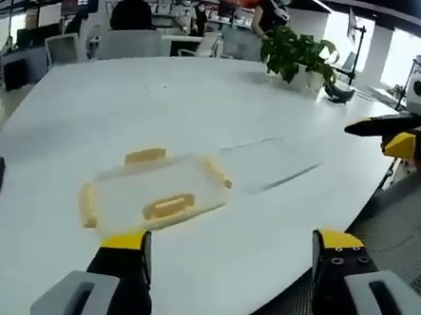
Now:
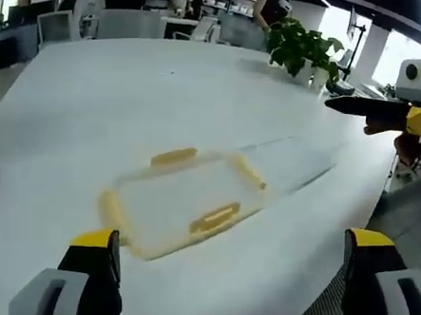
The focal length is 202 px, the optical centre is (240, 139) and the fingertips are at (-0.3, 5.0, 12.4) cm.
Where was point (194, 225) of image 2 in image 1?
[147, 211]
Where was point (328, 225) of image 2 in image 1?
[296, 223]
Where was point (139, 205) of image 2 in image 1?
[111, 196]
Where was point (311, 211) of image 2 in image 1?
[278, 209]
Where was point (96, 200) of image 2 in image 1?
[78, 193]
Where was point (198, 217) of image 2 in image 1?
[149, 204]
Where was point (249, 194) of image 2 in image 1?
[213, 190]
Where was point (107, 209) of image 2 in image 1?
[84, 200]
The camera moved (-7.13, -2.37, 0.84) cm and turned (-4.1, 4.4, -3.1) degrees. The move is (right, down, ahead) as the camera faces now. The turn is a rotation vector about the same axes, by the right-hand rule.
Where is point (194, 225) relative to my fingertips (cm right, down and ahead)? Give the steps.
Match in image 1: (147, 211)
Lens distortion: too large to triangulate
Estimated depth: about 17.0 cm
Right of the camera: about -4.3 cm
Down from the camera: about 7.9 cm
Offset = (right, down, depth) - fingertips = (-4.3, 7.9, 17.0) - (-0.3, 5.0, 12.4) = (-4.0, 2.9, 4.6) cm
Is that point where the fingertips would close? no
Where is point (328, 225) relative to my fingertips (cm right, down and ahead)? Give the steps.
Match in image 1: (296, 223)
Lens distortion: too large to triangulate
Estimated depth: about 24.4 cm
Right of the camera: about 12.2 cm
Down from the camera: about 12.1 cm
Offset = (right, down, depth) - fingertips = (12.2, 12.1, 24.4) - (-0.3, 5.0, 12.4) = (12.5, 7.1, 12.0) cm
Is that point where the fingertips would close? no
